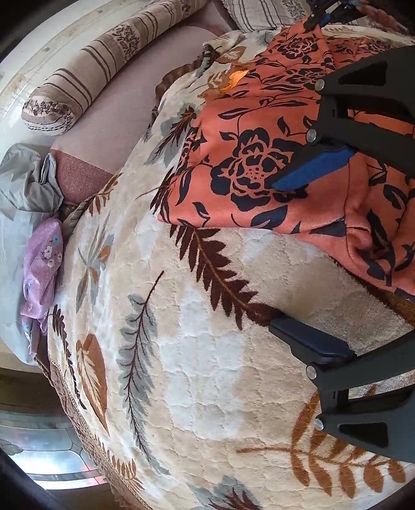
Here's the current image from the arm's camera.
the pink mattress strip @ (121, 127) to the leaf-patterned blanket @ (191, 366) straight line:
19 inches.
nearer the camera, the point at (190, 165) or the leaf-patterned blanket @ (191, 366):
The leaf-patterned blanket @ (191, 366).
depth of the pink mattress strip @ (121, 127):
13 inches.
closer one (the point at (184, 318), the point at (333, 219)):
The point at (333, 219).
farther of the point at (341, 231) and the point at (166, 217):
The point at (166, 217).
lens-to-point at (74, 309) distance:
11 inches.
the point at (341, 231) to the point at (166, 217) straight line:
6 inches.
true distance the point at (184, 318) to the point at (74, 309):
10 inches.
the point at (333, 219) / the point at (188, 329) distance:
5 inches.
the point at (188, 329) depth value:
6 inches.
